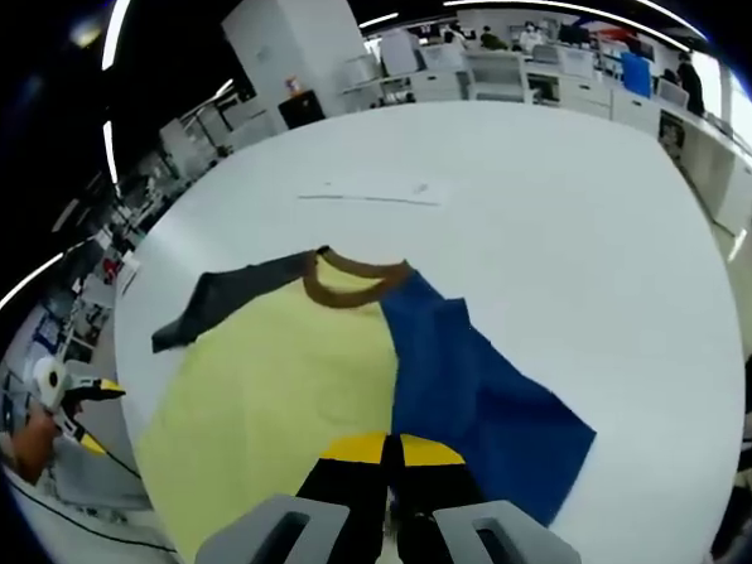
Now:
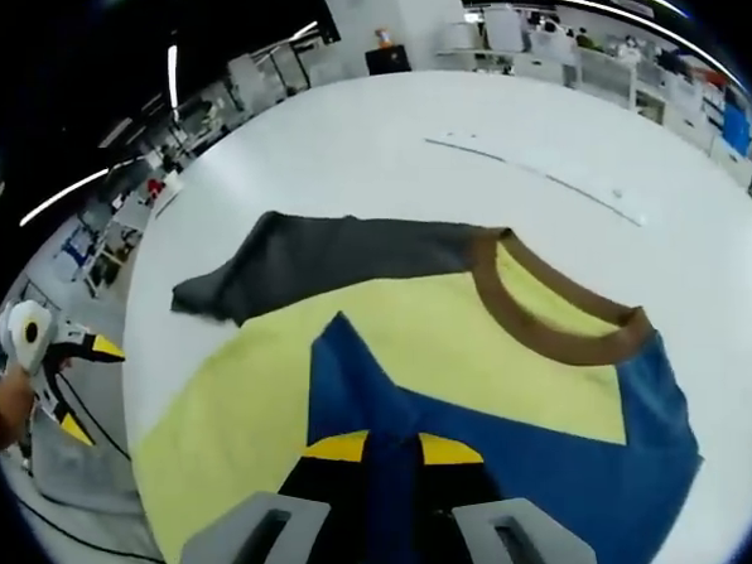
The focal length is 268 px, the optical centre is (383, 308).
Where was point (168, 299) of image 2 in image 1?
[150, 345]
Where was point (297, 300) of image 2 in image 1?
[223, 320]
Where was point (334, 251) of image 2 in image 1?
[240, 287]
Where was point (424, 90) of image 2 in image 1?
[311, 145]
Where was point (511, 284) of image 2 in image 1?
[323, 277]
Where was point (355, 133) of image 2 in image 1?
[257, 200]
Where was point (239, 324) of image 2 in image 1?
[194, 341]
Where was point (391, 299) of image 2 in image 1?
[265, 304]
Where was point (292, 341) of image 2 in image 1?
[221, 340]
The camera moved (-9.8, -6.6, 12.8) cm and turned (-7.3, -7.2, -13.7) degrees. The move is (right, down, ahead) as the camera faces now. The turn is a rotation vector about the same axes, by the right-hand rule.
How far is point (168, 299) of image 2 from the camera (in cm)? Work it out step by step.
In image 1: (150, 345)
Lens distortion: too large to triangulate
Depth by eye: about 29.6 cm
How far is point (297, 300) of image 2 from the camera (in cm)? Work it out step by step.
In image 1: (223, 320)
Lens distortion: too large to triangulate
Depth by eye: about 20.3 cm
